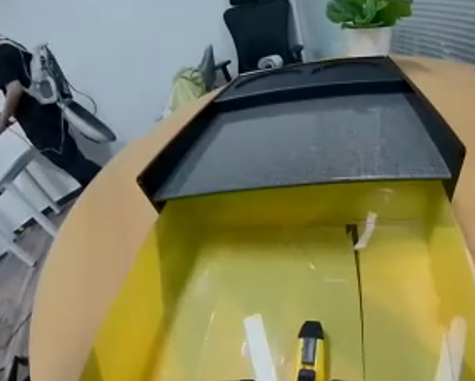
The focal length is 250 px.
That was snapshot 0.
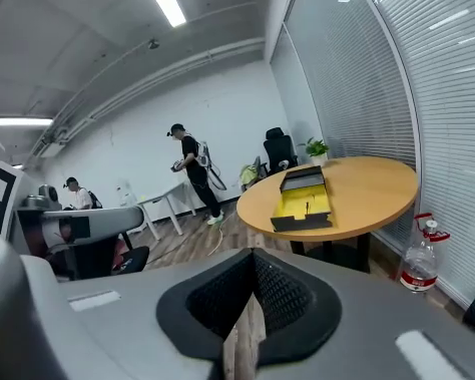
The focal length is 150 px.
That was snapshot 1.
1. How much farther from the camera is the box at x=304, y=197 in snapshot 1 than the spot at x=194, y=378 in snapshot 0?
513mm
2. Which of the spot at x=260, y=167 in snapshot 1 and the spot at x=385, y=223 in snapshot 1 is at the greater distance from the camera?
the spot at x=260, y=167 in snapshot 1
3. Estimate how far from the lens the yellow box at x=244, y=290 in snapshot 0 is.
171mm
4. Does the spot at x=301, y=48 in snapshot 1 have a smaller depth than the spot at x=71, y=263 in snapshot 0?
no
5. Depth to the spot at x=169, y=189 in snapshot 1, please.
2486mm
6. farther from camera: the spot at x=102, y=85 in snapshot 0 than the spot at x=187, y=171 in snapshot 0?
yes
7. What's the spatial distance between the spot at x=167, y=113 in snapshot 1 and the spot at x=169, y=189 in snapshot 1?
1566mm
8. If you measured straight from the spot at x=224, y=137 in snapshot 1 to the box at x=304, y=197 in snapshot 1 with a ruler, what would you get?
2474mm
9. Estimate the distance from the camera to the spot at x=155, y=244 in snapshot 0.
177mm
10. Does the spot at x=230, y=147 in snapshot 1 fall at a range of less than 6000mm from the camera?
yes
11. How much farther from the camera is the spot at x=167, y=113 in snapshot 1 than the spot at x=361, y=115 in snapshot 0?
2555mm
